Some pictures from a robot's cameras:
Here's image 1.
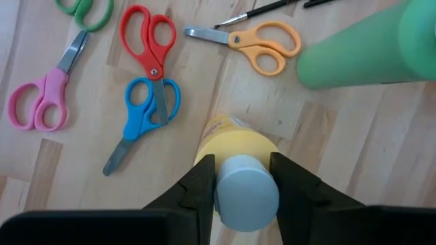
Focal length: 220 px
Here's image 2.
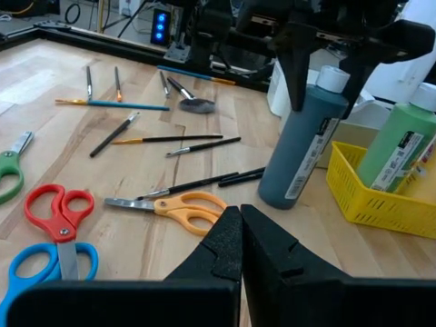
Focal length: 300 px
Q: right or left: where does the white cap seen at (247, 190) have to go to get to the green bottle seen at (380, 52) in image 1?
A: Right.
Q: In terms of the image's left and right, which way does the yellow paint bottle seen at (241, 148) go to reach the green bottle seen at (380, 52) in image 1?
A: Right.
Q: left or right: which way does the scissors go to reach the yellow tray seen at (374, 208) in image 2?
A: Right.
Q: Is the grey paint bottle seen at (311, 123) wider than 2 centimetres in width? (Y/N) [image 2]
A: Y.
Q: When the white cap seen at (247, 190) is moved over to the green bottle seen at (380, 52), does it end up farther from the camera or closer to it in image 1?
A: Farther.
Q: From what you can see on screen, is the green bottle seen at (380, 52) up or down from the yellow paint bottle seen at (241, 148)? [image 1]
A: Up.
